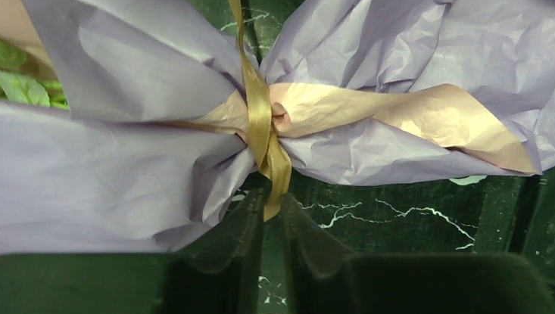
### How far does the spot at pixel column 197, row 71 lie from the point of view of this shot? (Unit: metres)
0.120 m

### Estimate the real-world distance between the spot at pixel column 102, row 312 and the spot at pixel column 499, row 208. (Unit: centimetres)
22.5 cm

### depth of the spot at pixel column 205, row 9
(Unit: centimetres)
18.9 cm

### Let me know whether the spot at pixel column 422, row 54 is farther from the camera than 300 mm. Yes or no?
No

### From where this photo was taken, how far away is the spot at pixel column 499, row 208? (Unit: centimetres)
19.6 cm

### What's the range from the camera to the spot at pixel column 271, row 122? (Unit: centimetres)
13.8 cm

